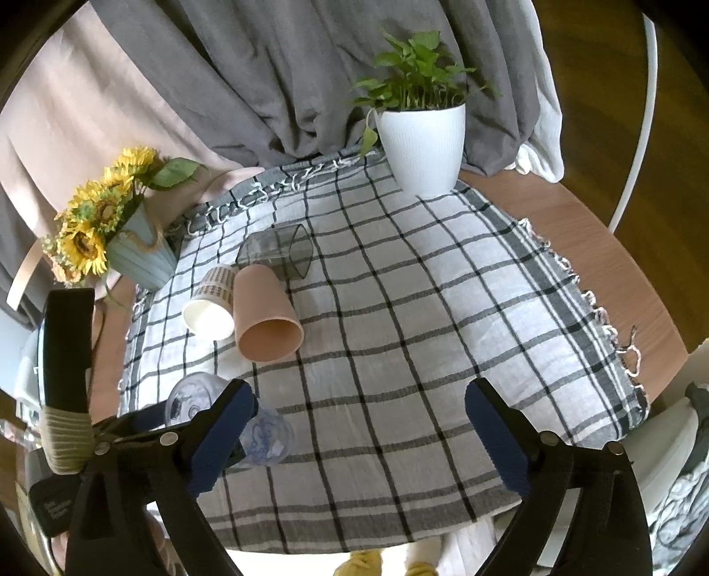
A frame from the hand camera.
how far the cloth near (421, 354) from the spot at (276, 379)
Give it in centimeters. Digits only. If something is missing from the image, reply skip.
16.2
Give the range difference of the spot at (426, 93) relative to the spot at (159, 421). Give it in centimeters. Digits only.
14.5
Tell me how far into the scene the spot at (286, 196) sits, measured from the camera. Give it in centimeters. Digits only.
49.3
